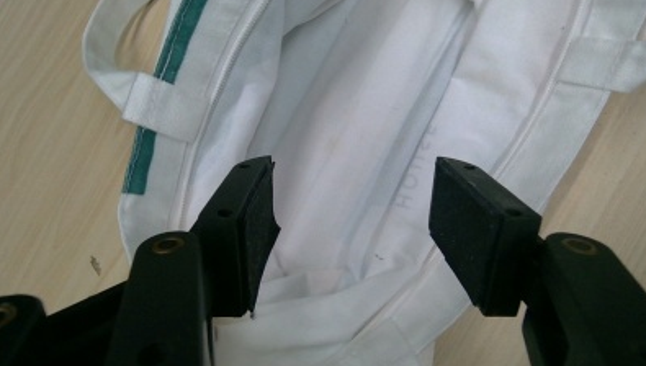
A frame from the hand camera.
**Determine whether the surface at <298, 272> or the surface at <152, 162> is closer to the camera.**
surface at <152, 162>

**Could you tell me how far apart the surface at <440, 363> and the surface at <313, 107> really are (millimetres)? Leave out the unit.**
182

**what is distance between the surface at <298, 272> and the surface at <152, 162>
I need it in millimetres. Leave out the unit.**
111

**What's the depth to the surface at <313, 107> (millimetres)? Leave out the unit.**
244

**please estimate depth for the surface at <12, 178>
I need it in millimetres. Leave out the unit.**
293

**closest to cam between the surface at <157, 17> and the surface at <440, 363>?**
surface at <440, 363>

